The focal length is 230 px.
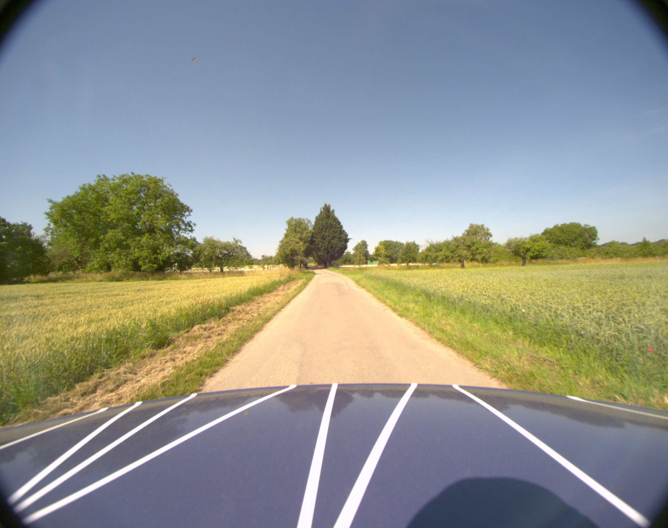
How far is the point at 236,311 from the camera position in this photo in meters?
7.94

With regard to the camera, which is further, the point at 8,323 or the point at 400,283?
the point at 400,283

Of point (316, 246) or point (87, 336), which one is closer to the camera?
point (87, 336)

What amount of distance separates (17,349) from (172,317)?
225cm

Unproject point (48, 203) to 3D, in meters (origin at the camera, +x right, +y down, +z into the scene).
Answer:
(-31.94, -7.05, 26.12)

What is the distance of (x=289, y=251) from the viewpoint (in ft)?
111

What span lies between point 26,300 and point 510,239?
48122mm

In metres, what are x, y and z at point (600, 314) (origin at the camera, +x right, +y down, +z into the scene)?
(4.69, 0.85, 4.15)

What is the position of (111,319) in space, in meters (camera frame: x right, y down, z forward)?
(-5.68, 1.33, 5.95)

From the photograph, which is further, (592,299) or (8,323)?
(8,323)

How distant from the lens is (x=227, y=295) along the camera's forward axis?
9.44 meters

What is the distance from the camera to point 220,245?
3183 centimetres

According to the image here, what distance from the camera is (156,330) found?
16.4 ft

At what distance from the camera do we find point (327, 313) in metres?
7.97

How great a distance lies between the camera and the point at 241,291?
10.1 meters

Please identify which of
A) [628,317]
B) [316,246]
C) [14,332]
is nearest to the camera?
[628,317]

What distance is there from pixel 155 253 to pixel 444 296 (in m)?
39.7

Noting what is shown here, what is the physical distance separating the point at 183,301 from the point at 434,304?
902 cm

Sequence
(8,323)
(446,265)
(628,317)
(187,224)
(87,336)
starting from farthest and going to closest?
1. (446,265)
2. (187,224)
3. (8,323)
4. (87,336)
5. (628,317)

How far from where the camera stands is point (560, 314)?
4681 mm

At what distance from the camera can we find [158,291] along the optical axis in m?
14.3

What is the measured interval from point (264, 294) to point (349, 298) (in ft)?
14.6

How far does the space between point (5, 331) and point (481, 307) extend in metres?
11.8
